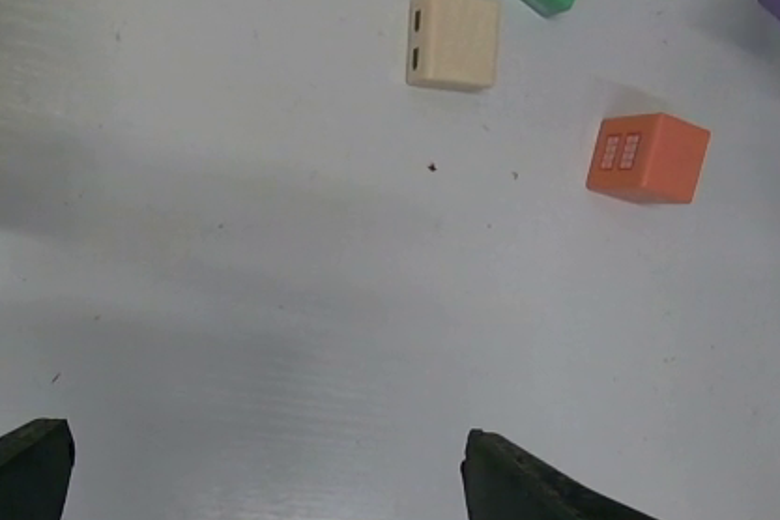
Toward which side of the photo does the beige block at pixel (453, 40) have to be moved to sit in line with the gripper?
left
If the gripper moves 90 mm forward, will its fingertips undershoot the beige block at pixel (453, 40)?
yes
